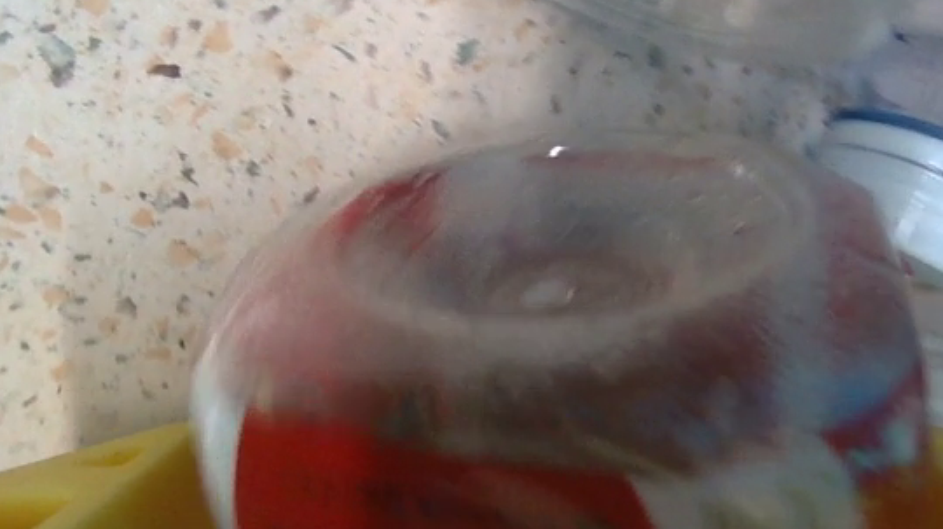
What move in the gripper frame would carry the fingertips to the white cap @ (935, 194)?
Right 59 millimeters; up 28 millimeters; forward 23 millimeters
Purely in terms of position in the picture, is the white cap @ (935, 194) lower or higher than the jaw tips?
Higher
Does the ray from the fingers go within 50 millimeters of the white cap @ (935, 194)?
No
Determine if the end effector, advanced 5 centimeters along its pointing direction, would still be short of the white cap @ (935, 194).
No
